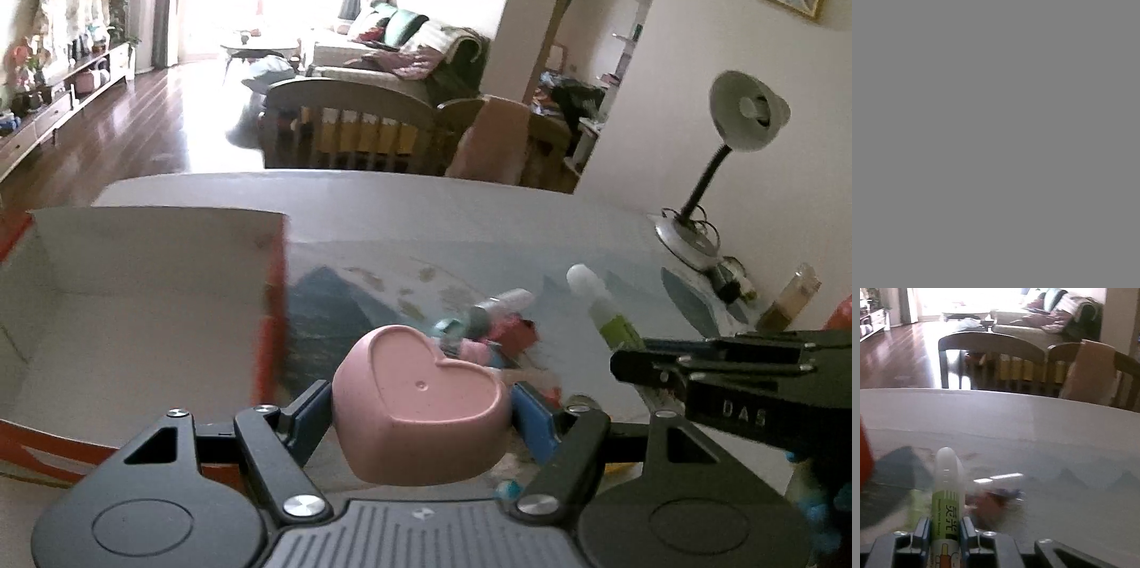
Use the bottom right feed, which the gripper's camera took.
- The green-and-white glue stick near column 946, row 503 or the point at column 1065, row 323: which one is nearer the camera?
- The green-and-white glue stick near column 946, row 503
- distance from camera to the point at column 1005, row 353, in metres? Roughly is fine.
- About 1.03 metres
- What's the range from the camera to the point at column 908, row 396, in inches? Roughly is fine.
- About 24 inches
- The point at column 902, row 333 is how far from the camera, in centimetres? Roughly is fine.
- About 395 centimetres
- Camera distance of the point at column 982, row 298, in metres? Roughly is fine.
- About 4.29 metres
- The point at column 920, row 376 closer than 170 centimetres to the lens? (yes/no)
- No
